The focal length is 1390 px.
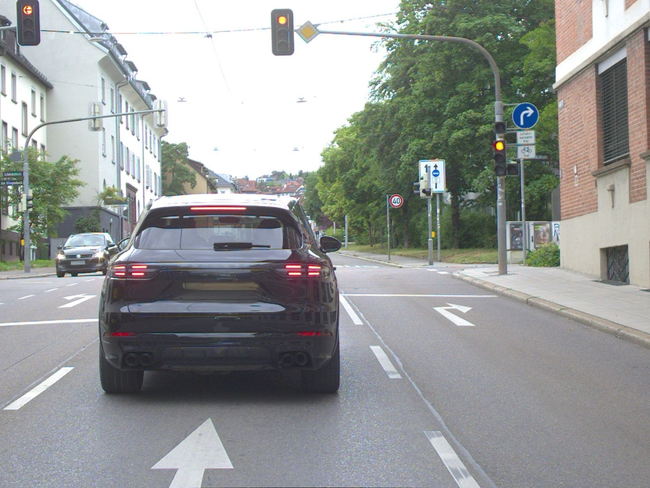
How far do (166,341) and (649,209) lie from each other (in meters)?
16.1

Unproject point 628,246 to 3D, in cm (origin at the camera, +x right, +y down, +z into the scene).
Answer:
(580, 5, 2671)

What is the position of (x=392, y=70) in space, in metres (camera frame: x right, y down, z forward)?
(3.54, -9.03, 73.18)

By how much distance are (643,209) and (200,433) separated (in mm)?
17049

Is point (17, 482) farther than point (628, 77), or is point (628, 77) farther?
point (628, 77)

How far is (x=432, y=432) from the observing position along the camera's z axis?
988 centimetres

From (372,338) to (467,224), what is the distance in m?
56.9

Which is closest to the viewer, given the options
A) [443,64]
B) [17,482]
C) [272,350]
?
[17,482]

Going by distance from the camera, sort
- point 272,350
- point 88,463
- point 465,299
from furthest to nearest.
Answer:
point 465,299, point 272,350, point 88,463

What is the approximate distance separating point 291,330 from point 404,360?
160 inches

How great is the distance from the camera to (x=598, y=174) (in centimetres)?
2930

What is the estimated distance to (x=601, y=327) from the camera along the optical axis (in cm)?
1888

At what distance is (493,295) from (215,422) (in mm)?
17065

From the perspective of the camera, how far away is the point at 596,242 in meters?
29.3

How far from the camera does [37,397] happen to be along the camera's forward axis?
454 inches

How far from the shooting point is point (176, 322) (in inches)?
420

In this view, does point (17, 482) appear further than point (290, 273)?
No

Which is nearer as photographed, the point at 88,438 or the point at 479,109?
the point at 88,438

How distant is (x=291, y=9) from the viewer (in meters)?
31.2

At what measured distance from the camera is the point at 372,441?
30.9ft

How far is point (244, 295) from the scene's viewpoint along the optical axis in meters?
10.6

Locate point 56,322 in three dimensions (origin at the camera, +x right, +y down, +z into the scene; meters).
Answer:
(-3.84, 1.11, 19.85)

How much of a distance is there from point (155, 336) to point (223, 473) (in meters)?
2.64
